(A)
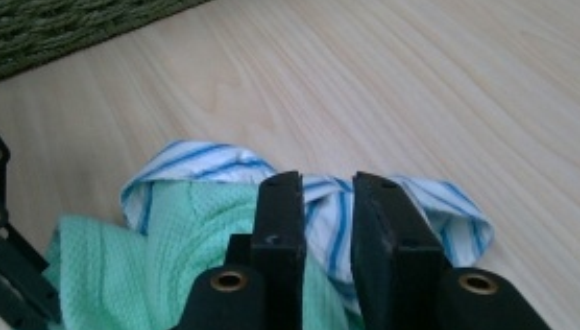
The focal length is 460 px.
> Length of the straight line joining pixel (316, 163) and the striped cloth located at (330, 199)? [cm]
4.8
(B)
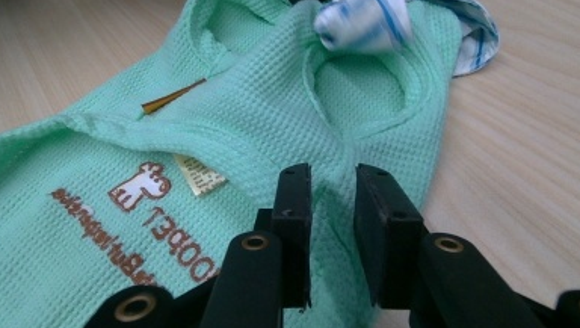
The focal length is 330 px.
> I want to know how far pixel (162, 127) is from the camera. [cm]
12.1
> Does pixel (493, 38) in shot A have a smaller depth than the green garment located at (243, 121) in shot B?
No
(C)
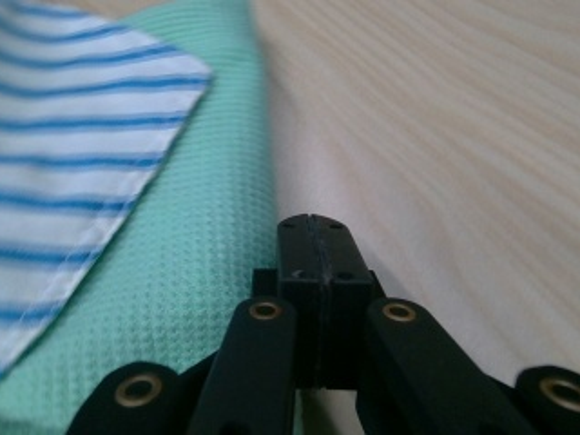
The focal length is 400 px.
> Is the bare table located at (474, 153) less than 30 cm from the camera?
Yes
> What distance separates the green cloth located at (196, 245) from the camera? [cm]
9.4
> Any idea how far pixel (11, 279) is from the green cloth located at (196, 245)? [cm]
5.0
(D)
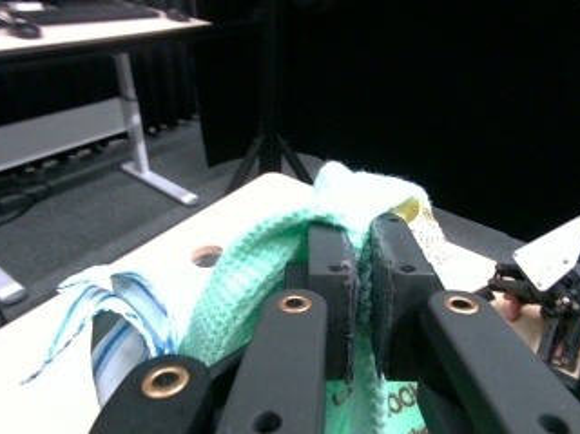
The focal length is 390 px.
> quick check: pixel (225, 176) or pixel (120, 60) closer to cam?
pixel (120, 60)
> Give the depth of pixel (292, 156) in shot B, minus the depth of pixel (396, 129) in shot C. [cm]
-3.6
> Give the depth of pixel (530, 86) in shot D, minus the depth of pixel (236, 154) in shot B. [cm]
106.0
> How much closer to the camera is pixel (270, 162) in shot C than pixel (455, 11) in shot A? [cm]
15.5
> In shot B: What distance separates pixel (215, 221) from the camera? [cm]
13.4
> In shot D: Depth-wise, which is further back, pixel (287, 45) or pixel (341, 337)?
pixel (287, 45)
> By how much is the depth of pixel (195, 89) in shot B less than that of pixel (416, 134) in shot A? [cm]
9.6
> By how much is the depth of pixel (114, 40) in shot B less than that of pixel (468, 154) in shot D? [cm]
117.5
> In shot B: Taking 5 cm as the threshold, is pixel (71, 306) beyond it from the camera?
Yes
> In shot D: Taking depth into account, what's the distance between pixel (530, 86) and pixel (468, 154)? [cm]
29.7
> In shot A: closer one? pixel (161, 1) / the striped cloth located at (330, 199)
striped cloth located at (330, 199)
